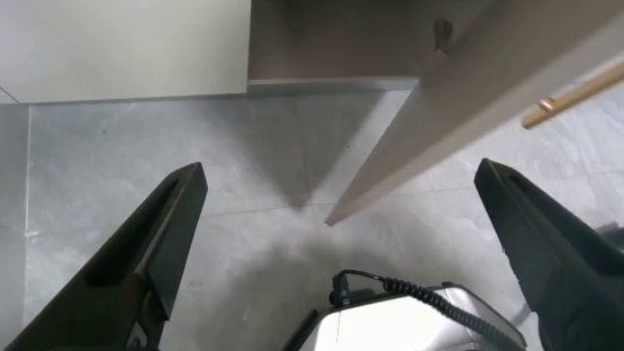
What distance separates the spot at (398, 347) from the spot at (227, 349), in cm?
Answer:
34.4cm.
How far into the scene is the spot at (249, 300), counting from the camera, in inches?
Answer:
28.6in.
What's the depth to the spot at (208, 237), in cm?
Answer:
74.1cm.
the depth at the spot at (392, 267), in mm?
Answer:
809mm.
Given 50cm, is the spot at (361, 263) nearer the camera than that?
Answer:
No.
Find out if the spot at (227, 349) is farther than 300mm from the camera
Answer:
Yes.
